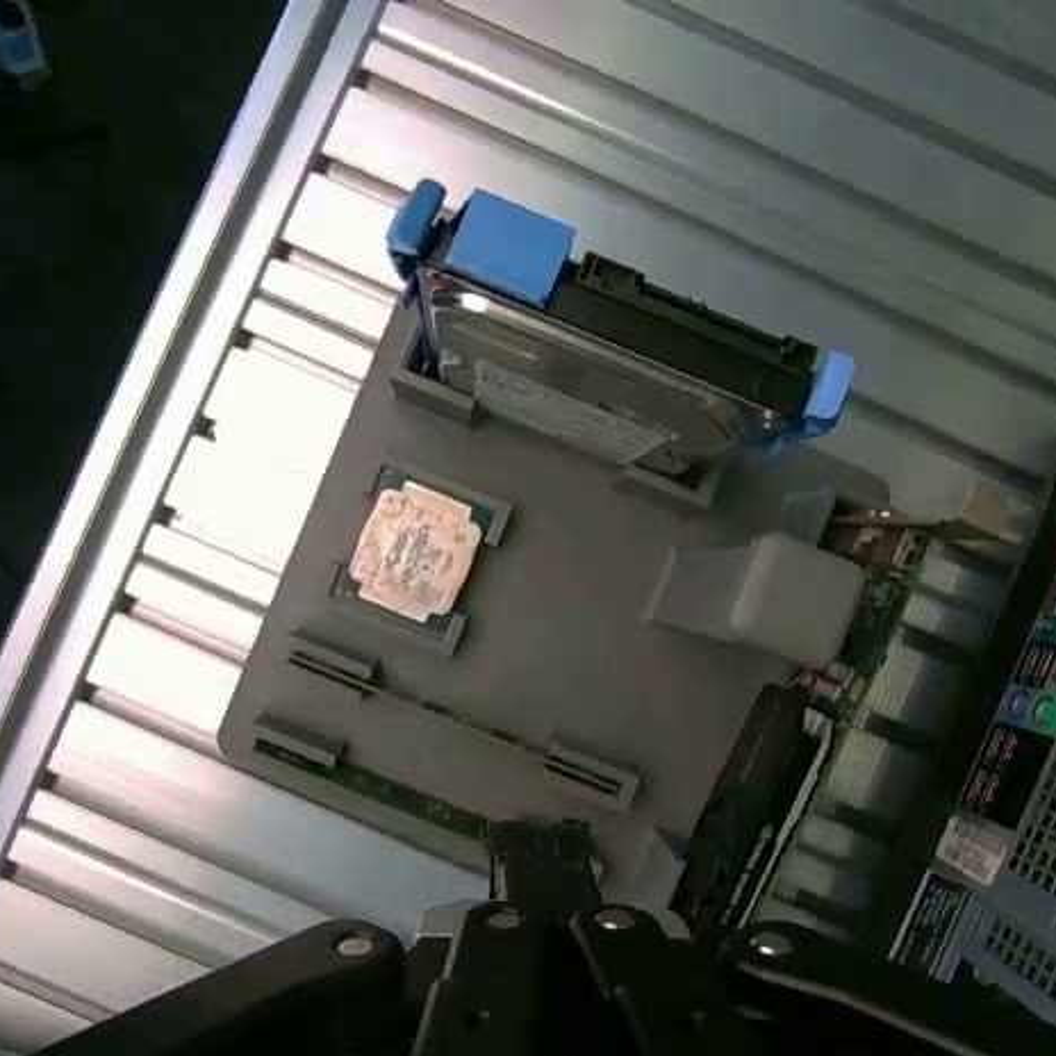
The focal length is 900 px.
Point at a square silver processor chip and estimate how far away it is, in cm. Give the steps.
Position in the image: (422, 535)
Edges: (390, 611), (440, 494)
Apparent size = sqrt((440 - 390)**2 + (611 - 494)**2) = 127 px
Real size ~ 4.9 cm
Distance = focal length * real size / apparent size = 900 * 4.9 / 127 = 34.7 cm
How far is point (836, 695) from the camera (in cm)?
29.6
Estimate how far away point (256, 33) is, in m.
1.171
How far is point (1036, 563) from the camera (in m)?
0.356
